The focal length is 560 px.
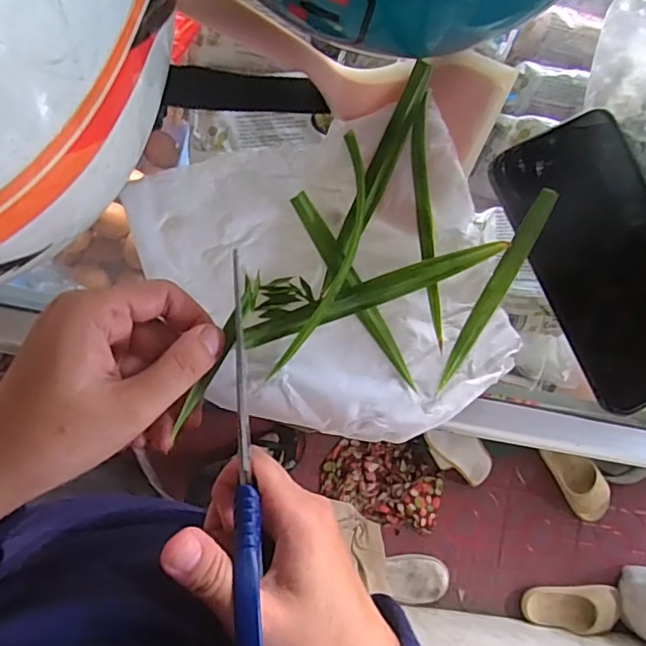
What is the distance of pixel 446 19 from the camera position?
26.4cm

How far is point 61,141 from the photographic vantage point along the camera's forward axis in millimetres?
155

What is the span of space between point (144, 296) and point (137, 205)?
2.68 inches

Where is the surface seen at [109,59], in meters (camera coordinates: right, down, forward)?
(-0.061, -0.075, 0.158)

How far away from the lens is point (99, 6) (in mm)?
148

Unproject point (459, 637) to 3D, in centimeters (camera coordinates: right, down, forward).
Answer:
(27.9, 64.2, 113.4)

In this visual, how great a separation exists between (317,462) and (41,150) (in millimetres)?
1155

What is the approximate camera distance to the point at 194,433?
3.861 feet

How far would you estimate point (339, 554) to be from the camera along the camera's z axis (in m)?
0.261

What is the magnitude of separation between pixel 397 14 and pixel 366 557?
3.882 ft

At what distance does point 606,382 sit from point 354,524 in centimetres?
100.1

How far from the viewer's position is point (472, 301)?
321 mm

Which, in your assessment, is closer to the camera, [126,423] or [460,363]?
[126,423]

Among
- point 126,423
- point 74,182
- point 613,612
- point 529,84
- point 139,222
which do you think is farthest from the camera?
point 613,612

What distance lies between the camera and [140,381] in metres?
0.233

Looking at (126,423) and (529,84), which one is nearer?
(126,423)

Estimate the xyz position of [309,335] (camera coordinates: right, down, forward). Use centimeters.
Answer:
(-0.7, 0.7, 30.1)

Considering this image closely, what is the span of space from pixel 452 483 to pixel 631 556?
0.526 meters

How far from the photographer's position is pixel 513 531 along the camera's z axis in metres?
1.329

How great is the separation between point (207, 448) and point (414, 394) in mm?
948

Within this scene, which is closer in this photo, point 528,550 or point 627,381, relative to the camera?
point 627,381

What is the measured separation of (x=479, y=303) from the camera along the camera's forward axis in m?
0.321

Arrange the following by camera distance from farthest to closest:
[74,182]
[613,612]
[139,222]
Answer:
1. [613,612]
2. [139,222]
3. [74,182]
